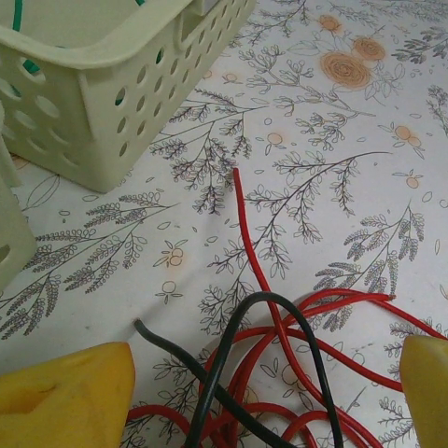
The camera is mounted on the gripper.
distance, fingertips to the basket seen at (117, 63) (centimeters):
9.2
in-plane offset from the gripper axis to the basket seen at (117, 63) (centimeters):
4.3 left and 6.8 up
